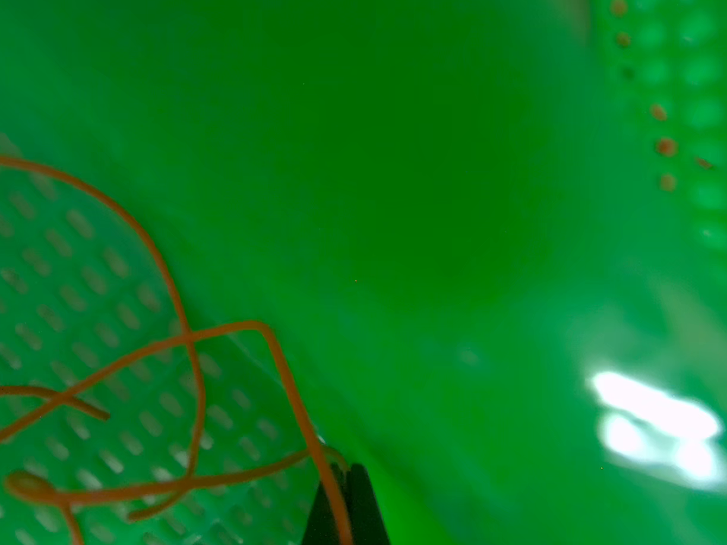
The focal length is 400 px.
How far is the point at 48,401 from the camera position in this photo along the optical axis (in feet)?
0.36

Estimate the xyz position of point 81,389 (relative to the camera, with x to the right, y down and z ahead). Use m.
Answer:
(-0.083, 0.032, 0.112)

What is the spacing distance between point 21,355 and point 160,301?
0.130ft

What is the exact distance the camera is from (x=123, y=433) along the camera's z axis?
11.6cm

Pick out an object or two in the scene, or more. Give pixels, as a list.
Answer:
- orange cable (294, 397)

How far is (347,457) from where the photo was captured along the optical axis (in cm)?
13.0

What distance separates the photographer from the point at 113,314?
0.11 meters

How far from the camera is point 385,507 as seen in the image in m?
0.13

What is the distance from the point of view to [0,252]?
10.3 centimetres

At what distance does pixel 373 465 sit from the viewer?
133 millimetres

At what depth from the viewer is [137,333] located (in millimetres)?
115

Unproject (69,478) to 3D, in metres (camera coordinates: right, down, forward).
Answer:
(-0.087, 0.057, 0.113)
